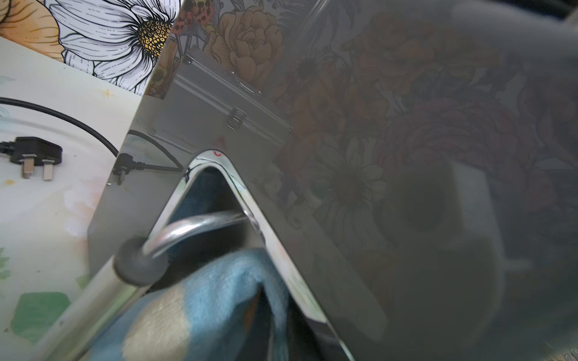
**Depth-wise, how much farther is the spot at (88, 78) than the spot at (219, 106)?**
287 mm

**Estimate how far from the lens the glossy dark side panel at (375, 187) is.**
68 mm

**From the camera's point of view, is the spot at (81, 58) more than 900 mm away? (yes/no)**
No

